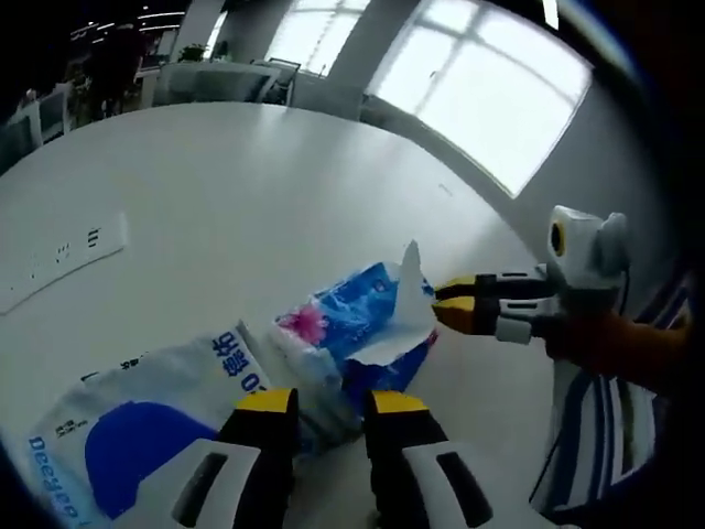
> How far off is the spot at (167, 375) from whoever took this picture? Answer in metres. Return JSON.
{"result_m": 0.108}
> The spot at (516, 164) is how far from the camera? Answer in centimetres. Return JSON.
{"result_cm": 132.3}
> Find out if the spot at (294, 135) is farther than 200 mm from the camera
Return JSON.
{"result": true}
